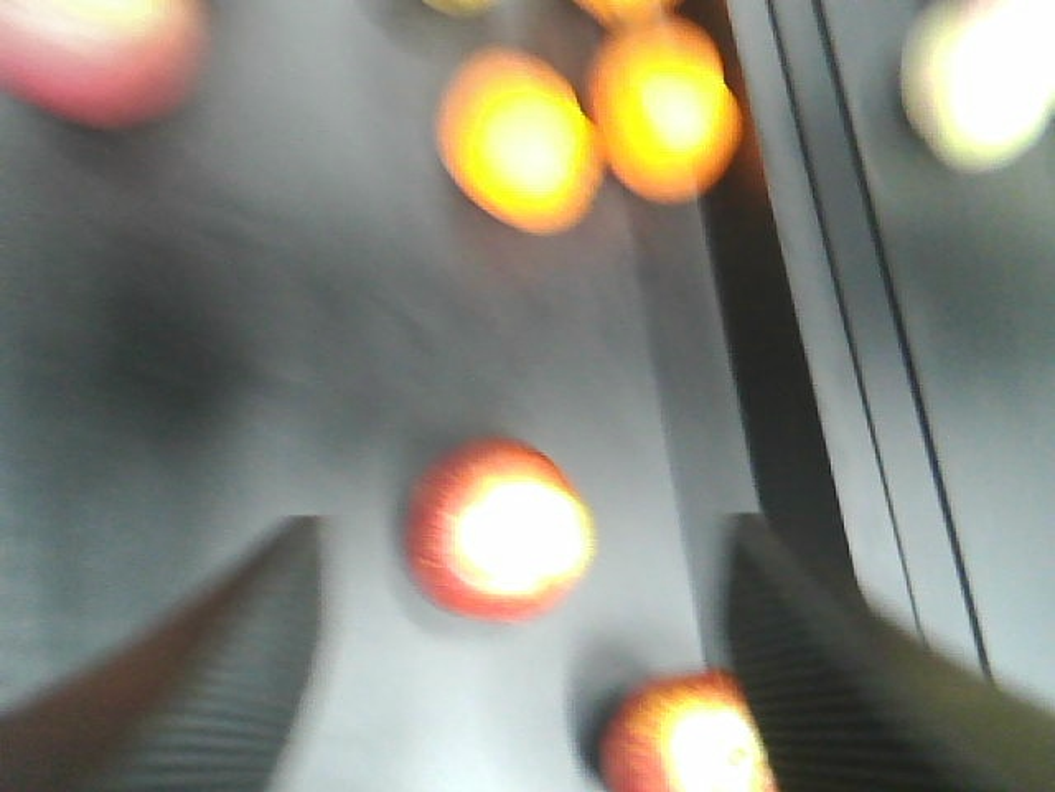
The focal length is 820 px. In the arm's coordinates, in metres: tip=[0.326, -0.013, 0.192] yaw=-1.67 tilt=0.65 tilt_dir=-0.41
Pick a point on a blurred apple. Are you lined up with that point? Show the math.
Blurred apple: pixel (498, 528)
Where the gripper would land if it went straight down: (379, 580)
Offset right in the picture ≈ 0.039 m
Offset up in the picture ≈ 0.020 m
Picture right, in the arm's axes = (cos(yaw), sin(yaw)) = (cos(-1.67), sin(-1.67)) = (-0.099, -0.995)
Picture up, in the arm's axes = (-sin(yaw), cos(yaw)) = (0.995, -0.099)
Move = offset right × picture right + offset up × picture up = 0.039 × (-0.099, -0.995) + 0.020 × (0.995, -0.099) = (0.016, -0.041) m
New position = tip + move = (0.326, -0.013) + (0.016, -0.041) = (0.342, -0.054) m
Distance to move = √(0.016² + (-0.041)²) = 0.044 m
Lined up (within 0.02 m)? 0.044 ≥ 0.02, so no
